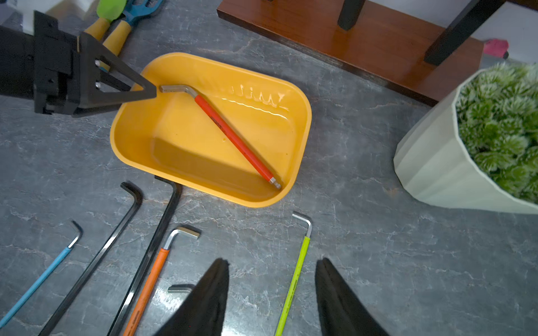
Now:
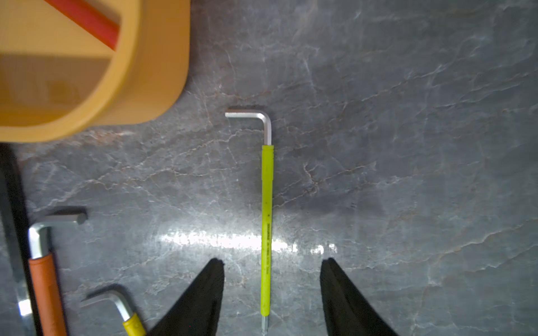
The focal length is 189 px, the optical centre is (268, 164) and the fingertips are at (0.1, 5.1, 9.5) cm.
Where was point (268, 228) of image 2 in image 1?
[295, 283]
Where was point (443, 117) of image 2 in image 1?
[394, 257]
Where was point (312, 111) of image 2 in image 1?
[332, 229]
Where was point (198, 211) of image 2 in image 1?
[259, 258]
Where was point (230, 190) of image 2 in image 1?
[280, 253]
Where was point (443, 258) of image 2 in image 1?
out of view
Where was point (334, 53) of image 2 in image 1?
[347, 207]
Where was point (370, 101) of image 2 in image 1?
[360, 235]
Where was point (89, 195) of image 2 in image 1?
[207, 225]
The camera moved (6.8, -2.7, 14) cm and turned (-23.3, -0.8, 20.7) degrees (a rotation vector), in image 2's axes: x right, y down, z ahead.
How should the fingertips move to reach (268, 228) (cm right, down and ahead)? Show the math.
Same point in image 1: (295, 283)
Lens distortion: small
With the camera's turn undone = (295, 283) rotated by (23.3, 0.8, -20.7) degrees = (316, 181)
Disparity in x = 316 - 268 = 48 px
Pixels from centre = 316 - 268 = 48 px
Depth = (focal length · move right - pixels from centre · move ahead) / disparity = (189 · 6.8 - 48 · 14) / 48 = (1285.2 - 672) / 48 = 613.2 / 48 = 12.8 cm
Right of the camera ≈ -0.1 cm
Down from the camera ≈ 4.1 cm
From the fingertips = (right, down, depth) - fingertips = (-0.1, 4.1, 12.8) - (0.1, 5.1, 9.5) = (-0.2, -1.0, 3.3) cm
Between the fingers? no
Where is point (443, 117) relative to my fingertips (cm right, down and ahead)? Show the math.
Same point in image 1: (394, 257)
Lens distortion: small
With the camera's turn undone = (394, 257) rotated by (23.3, 0.8, -20.7) degrees = (400, 129)
Disparity in x = 400 - 443 = -43 px
Pixels from centre = 400 - 268 = 132 px
Depth = (focal length · move right - pixels from centre · move ahead) / disparity = (189 · 6.8 - 132 · 14) / (-43) = (1285.2 - 1848) / (-43) = -562.8 / (-43) = 13.1 cm
Right of the camera ≈ 12.2 cm
Down from the camera ≈ -3.0 cm
From the fingertips = (right, down, depth) - fingertips = (12.2, -3.0, 13.1) - (0.1, 5.1, 9.5) = (12.1, -8.1, 3.6) cm
Between the fingers? no
